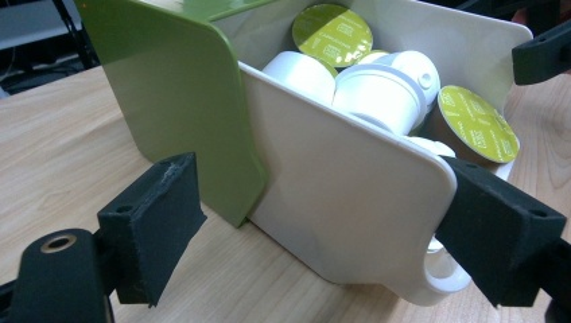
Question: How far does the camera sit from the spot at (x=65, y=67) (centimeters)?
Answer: Its depth is about 163.3 cm.

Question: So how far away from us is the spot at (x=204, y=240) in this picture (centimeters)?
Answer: It's 18.6 cm away.

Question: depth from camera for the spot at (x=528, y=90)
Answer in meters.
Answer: Depth: 0.331 m.

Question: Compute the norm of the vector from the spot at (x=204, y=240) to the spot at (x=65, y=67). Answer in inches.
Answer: They're about 77.2 in apart.

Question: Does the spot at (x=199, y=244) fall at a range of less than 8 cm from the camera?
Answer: no

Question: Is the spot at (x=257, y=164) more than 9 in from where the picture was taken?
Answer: no

